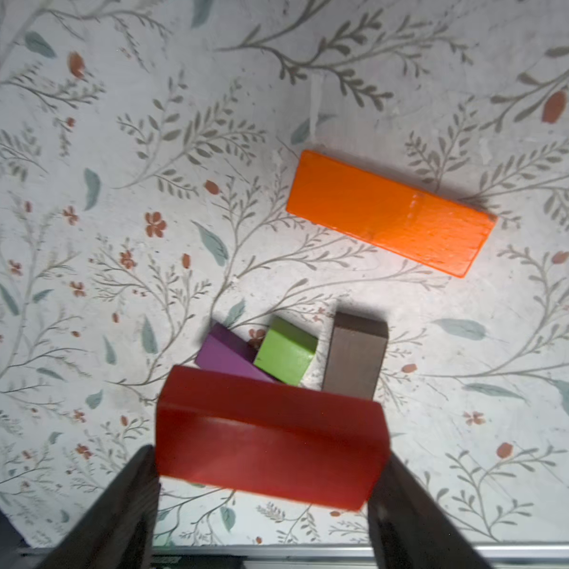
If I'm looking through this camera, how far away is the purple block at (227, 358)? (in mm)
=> Depth: 207 millimetres.
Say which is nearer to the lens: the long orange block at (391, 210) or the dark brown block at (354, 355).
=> That's the long orange block.
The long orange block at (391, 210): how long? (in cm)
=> It measures roughly 8.9 centimetres.
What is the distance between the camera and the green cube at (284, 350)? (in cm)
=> Roughly 19.2 centimetres.
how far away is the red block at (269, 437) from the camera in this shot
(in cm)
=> Estimated at 8.1 centimetres.
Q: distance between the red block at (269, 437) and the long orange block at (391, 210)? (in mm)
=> ~109 millimetres
